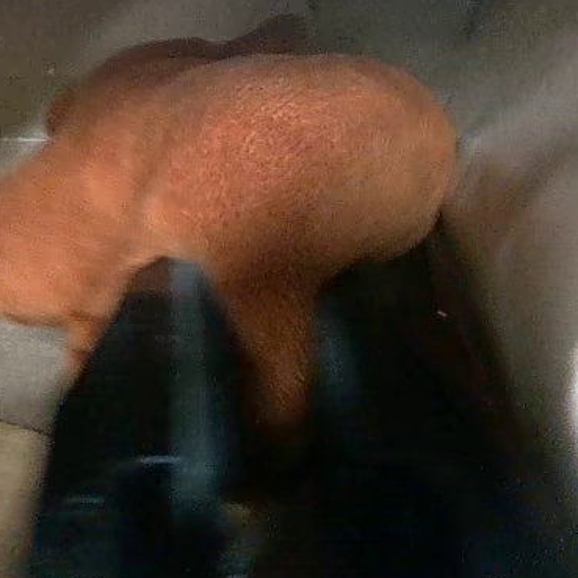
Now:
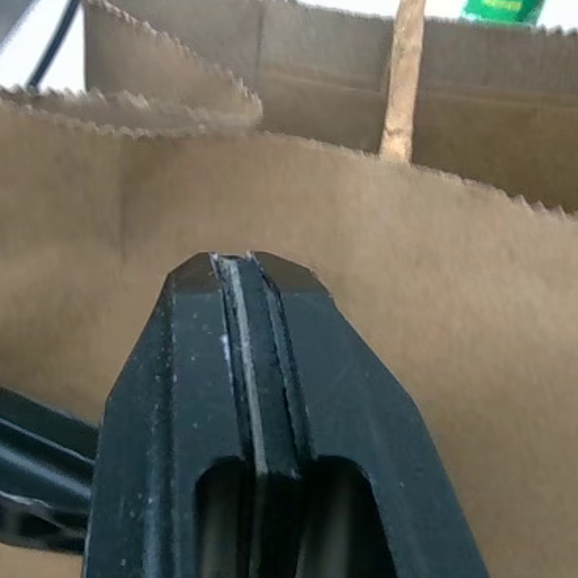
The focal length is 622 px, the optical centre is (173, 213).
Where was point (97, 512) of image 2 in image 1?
on the gripper
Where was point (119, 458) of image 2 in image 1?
on the gripper
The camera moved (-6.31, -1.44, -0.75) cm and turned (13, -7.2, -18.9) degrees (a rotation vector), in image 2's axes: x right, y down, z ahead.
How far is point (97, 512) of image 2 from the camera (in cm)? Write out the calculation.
Same point in image 1: it moves with the camera, so can't triangulate
Depth by eye ≈ 5.5 cm
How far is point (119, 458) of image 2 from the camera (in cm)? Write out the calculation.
Same point in image 1: it moves with the camera, so can't triangulate
Depth by eye ≈ 5.8 cm
